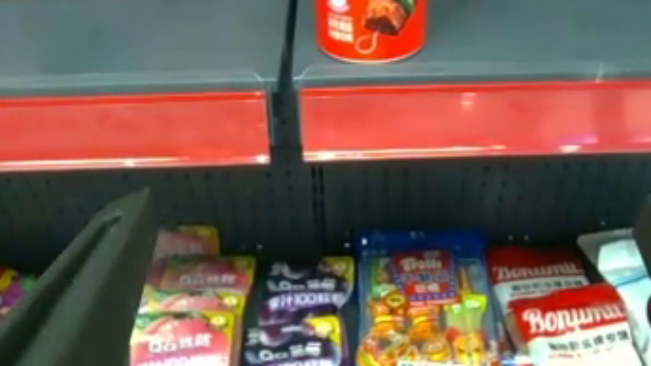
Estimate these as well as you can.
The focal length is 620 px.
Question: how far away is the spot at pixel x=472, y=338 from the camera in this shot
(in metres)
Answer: Roughly 0.649 meters.

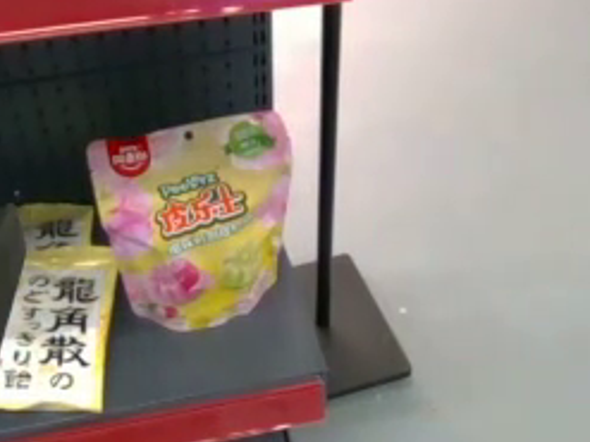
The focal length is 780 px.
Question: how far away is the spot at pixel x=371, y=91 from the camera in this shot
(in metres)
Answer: Roughly 1.990 meters.

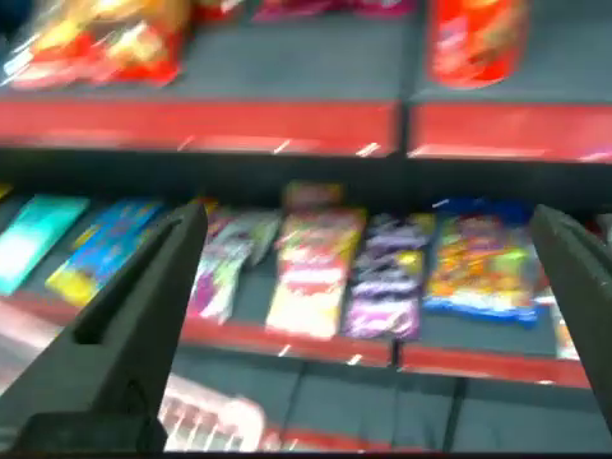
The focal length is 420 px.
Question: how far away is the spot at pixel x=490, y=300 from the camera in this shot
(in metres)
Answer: Roughly 0.597 meters.

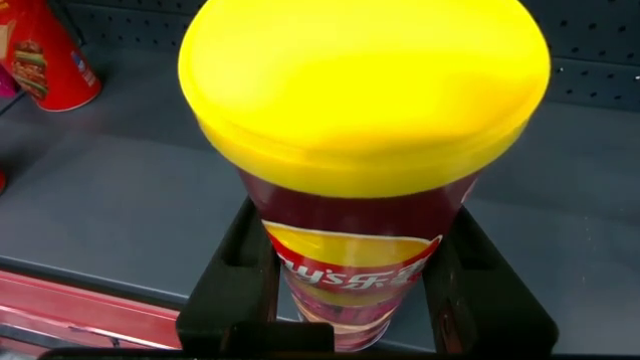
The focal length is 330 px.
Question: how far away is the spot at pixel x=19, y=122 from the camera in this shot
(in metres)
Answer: Roughly 0.340 meters.

